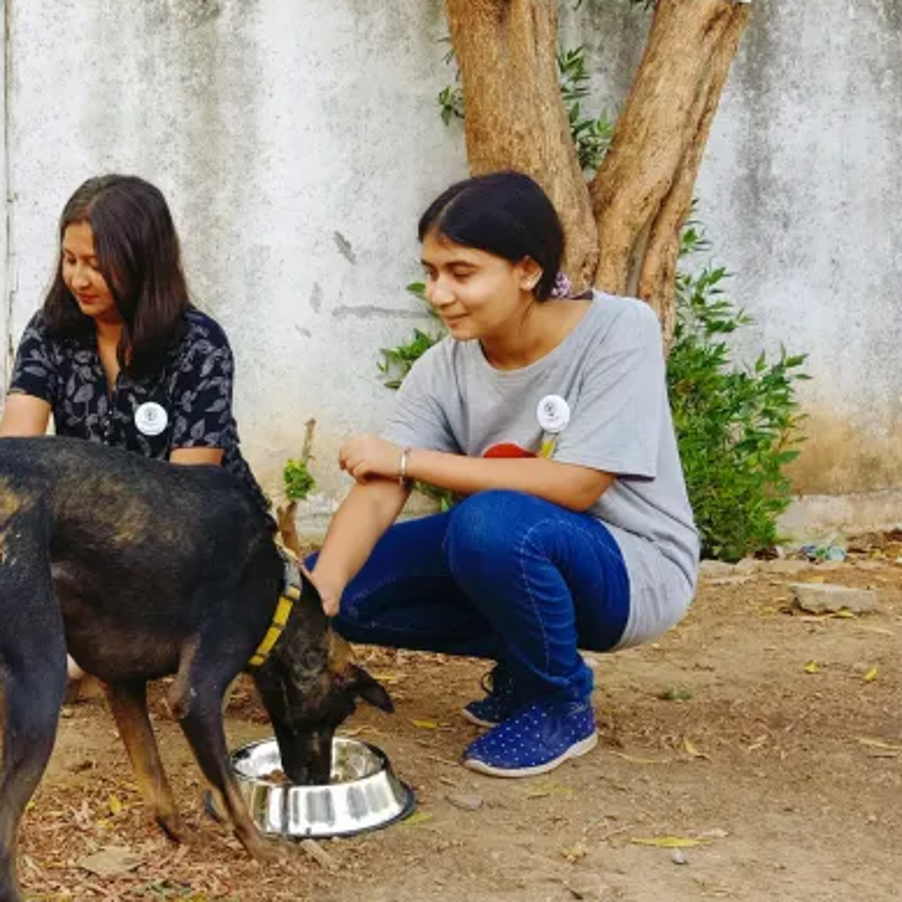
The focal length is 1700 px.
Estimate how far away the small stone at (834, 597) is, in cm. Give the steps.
Edges: (789, 598), (879, 602)
Actual size ≈ 32.6 cm
Size in pixels = √((879 - 789)² + (602 - 598)²) = 90 px
Depth = focal length × actual size / size in pixels = 1700 × 32.6 / 90 = 615.8 cm
